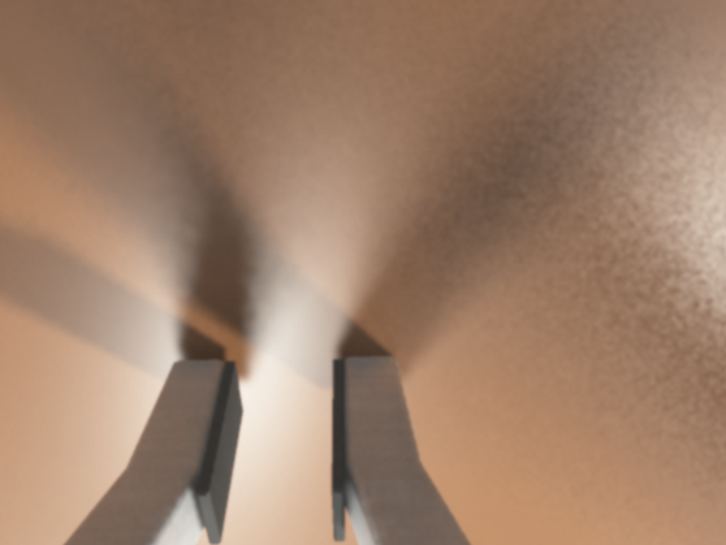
I'd like to know which is nearer the camera: the point at (522, 544) or the point at (141, 42). Reply in plain English.
Of the point at (522, 544) and the point at (141, 42), the lower depth value goes to the point at (141, 42).
The point at (324, 115) and the point at (707, 453): which is further from the camera? Reply in plain English.
Of the point at (324, 115) and the point at (707, 453), the one sitting further away is the point at (707, 453).
Tell me the distance from the viewpoint to the point at (3, 520). I need it in m. Reply in plain English.
The camera is separated from the point at (3, 520) by 0.154 m.
Find the distance between the point at (618, 528) and the point at (707, 453). I need it in m. Reply in plain English.
A straight line from the point at (618, 528) to the point at (707, 453) would be 0.038 m long.
